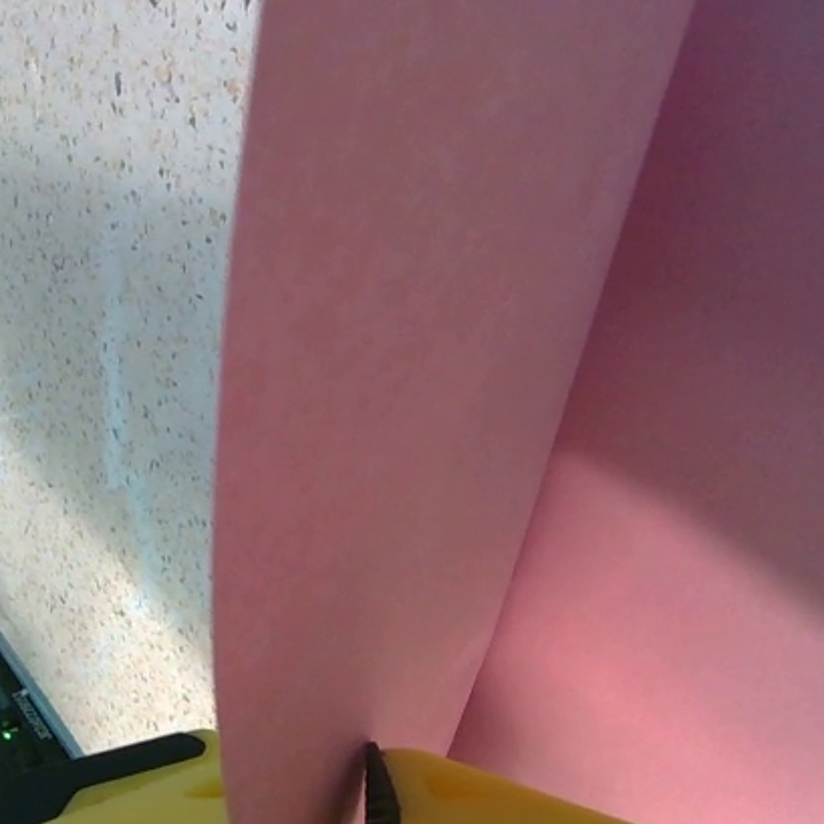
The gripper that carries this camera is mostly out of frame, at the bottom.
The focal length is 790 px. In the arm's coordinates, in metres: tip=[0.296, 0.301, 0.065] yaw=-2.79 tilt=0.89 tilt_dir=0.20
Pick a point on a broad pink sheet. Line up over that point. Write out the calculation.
Broad pink sheet: at (726, 659)
Going straight down, the gripper lands at: (395, 748)
Gap right in the image ≈ 0.019 m
Gap up in the image ≈ 0.003 m
Image right, in the arm's axes = (cos(yaw), sin(yaw)) = (cos(-2.79), sin(-2.79)) = (-0.939, -0.344)
Image up, in the arm's axes = (-sin(yaw), cos(yaw)) = (0.344, -0.939)
Move = gap right * image right + gap up * image up = 0.019 * (-0.939, -0.344) + 0.003 * (0.344, -0.939) = (-0.017, -0.009) m
Goal = tip + move = (0.296, 0.301) + (-0.017, -0.009) = (0.279, 0.292) m
Length of the move = sqrt((-0.017)^2 + (-0.009)^2) = 0.019 m
Lined up already (within 0.02 m)? 0.019 < 0.02, so yes
